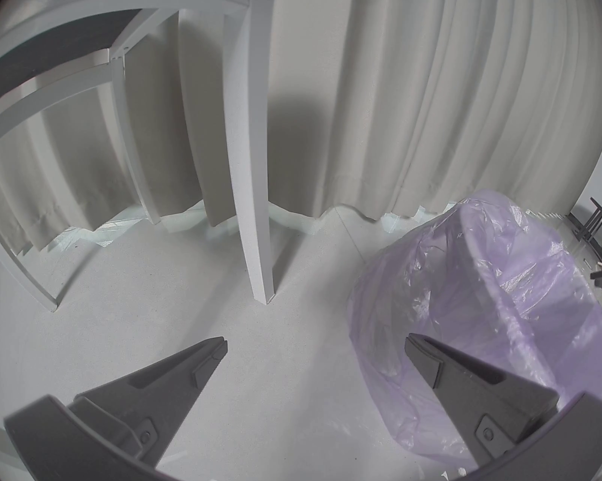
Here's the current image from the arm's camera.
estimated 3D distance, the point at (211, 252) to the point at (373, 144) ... 0.423 metres.
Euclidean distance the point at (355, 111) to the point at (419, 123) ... 0.138 metres.
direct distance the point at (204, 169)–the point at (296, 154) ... 0.182 metres.
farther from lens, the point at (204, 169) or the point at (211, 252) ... The point at (211, 252).
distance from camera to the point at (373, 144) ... 0.385 metres.
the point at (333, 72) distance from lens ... 0.258 metres.
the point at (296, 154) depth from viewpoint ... 0.381 metres.
